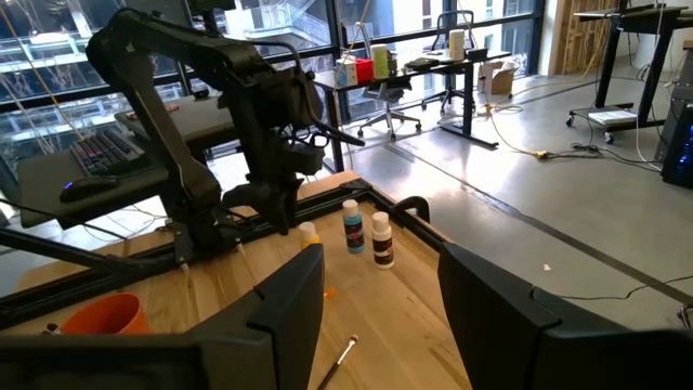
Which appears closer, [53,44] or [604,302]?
[604,302]

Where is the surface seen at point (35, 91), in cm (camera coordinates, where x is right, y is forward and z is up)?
(-263.4, 286.2, 84.9)

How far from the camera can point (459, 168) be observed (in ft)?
9.409

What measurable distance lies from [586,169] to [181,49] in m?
2.937

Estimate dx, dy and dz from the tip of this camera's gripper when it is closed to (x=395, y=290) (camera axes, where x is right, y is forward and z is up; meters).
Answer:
(0.057, 0.451, -0.136)

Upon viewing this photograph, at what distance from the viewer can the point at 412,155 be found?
322.7 centimetres

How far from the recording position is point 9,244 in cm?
54.9

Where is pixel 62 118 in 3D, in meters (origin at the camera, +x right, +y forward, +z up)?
(-2.464, 2.924, 0.639)

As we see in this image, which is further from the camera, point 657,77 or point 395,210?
point 657,77

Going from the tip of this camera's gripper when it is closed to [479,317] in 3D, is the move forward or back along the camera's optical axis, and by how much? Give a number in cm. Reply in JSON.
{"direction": "back", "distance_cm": 3.1}

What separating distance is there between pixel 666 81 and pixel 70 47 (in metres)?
5.262

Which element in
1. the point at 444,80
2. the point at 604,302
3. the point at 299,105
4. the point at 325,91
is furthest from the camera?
the point at 444,80

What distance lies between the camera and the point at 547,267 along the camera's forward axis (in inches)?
69.46

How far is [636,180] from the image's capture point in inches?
94.75

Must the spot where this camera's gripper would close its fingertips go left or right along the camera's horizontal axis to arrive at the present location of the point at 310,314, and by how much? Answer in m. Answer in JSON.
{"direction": "left", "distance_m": 0.021}

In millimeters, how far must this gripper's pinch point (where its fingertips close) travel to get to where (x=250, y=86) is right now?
394

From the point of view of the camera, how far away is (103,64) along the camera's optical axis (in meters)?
0.539

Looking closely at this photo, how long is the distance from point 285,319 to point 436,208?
238.6cm

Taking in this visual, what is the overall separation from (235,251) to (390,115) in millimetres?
3227

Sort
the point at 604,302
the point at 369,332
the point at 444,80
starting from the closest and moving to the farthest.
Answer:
1. the point at 369,332
2. the point at 604,302
3. the point at 444,80

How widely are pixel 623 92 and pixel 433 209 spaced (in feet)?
9.317

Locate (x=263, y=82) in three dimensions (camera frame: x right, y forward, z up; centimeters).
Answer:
(-11.5, 44.6, 14.2)

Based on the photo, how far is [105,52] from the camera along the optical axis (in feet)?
1.716

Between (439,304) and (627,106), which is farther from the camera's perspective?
(627,106)

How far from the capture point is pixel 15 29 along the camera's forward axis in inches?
105.59

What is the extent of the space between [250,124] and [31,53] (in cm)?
352.1

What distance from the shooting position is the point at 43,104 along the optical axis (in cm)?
290.6
